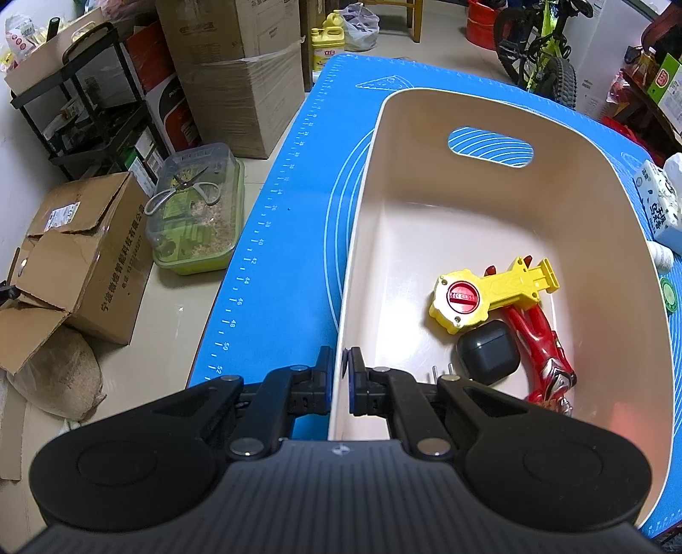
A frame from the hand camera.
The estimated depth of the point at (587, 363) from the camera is 20cm.
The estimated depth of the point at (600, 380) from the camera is 17cm.
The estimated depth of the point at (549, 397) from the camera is 19cm.
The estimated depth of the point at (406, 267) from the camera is 27cm.
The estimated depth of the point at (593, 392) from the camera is 18cm.
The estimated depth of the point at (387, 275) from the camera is 26cm.
